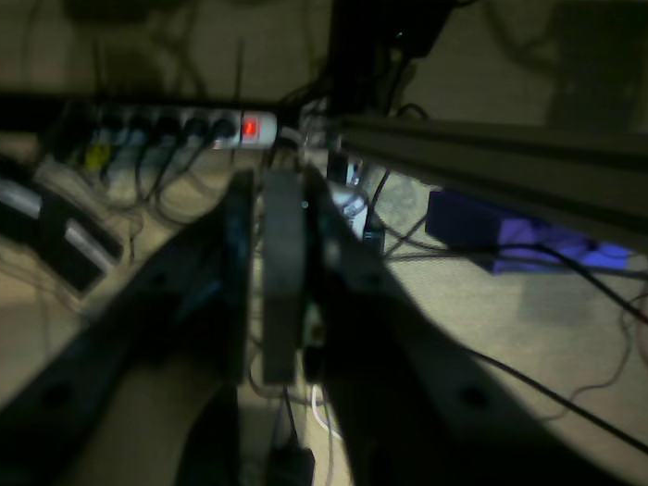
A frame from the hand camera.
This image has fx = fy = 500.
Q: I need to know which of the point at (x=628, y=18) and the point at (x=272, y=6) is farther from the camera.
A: the point at (x=628, y=18)
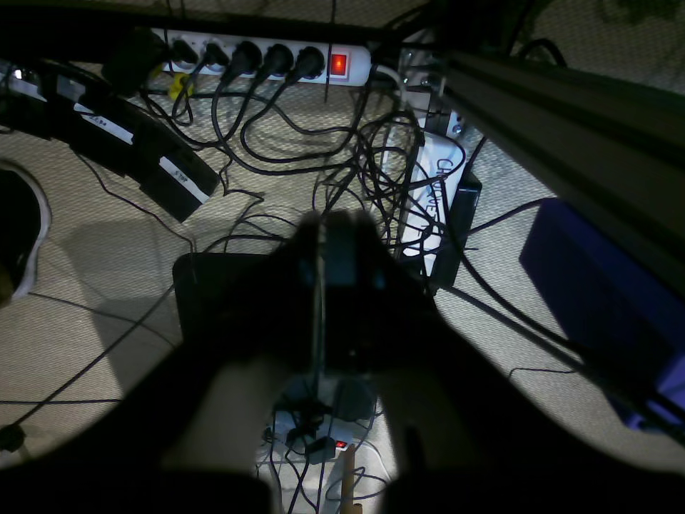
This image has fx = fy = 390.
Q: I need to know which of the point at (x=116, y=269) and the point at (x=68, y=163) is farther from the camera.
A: the point at (x=116, y=269)
